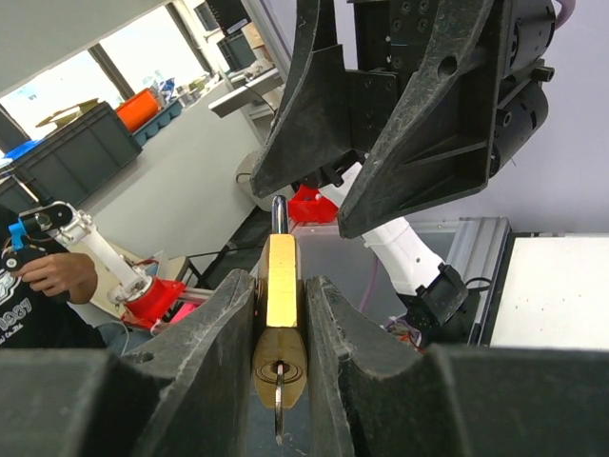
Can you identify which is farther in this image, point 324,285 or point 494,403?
point 324,285

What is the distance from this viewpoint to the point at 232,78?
2918 mm

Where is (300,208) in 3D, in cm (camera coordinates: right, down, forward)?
(-1.3, -5.6, 112.0)

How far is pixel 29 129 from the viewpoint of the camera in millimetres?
2204

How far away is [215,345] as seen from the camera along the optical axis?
0.077m

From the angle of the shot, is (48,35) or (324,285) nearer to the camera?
(324,285)

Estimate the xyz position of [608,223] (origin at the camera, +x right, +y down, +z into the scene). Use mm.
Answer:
(521, -9, 717)

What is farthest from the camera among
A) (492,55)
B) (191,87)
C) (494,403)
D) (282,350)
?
(191,87)

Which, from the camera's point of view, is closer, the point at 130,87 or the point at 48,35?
the point at 48,35

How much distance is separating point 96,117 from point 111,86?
0.540 m

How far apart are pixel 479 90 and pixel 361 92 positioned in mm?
79

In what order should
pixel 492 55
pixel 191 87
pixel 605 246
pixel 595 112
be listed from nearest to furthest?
1. pixel 492 55
2. pixel 595 112
3. pixel 605 246
4. pixel 191 87

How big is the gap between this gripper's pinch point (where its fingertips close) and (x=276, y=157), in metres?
0.101

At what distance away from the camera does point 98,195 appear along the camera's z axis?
7.273 ft

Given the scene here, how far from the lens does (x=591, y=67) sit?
0.573m

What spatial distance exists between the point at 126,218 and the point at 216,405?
247.0 cm

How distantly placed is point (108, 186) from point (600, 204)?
2251 millimetres

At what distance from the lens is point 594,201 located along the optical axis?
70.3cm

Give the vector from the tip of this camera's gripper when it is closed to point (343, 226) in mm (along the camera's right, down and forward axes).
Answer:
(25, -19, 30)

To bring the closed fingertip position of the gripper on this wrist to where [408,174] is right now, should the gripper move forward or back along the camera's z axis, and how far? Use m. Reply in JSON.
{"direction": "forward", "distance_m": 0.040}

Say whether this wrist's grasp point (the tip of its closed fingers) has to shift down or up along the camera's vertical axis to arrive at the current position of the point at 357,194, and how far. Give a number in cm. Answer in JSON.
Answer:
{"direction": "up", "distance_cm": 3.2}

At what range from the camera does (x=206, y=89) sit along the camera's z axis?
2.911 metres

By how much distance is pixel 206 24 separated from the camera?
2.877 m

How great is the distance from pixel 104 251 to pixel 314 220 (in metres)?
0.532

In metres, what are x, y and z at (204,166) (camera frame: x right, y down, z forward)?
(-0.687, -0.425, 2.773)

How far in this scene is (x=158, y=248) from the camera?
245.9cm

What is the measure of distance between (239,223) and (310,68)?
2.802m
